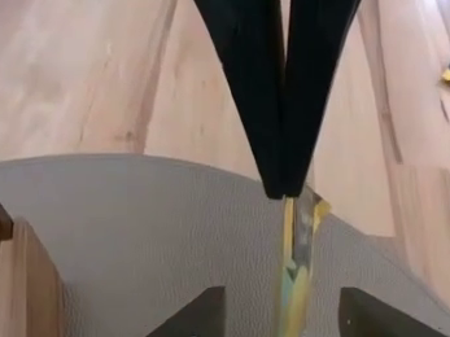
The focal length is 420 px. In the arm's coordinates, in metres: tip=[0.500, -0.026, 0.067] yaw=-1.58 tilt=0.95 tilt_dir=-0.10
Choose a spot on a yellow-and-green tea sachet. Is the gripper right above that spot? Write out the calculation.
Yellow-and-green tea sachet: pixel (293, 296)
Going straight down, the gripper lands at: (279, 324)
Offset right in the picture ~ 0.004 m
Offset up in the picture ~ 0.007 m
Picture right, in the arm's axes = (cos(yaw), sin(yaw)) = (cos(-1.58), sin(-1.58)) = (-0.009, -1.000)
Picture up, in the arm's axes = (-sin(yaw), cos(yaw)) = (1.000, -0.009)
Move = offset right * picture right + offset up * picture up = 0.004 * (-0.009, -1.000) + 0.007 * (1.000, -0.009) = (0.007, -0.004) m
New position = tip + move = (0.500, -0.026) + (0.007, -0.004) = (0.507, -0.030) m
Length of the move = sqrt(0.007**2 + (-0.004)**2) = 0.008 m
Lined up (within 0.02 m)? 0.008 < 0.02, so yes
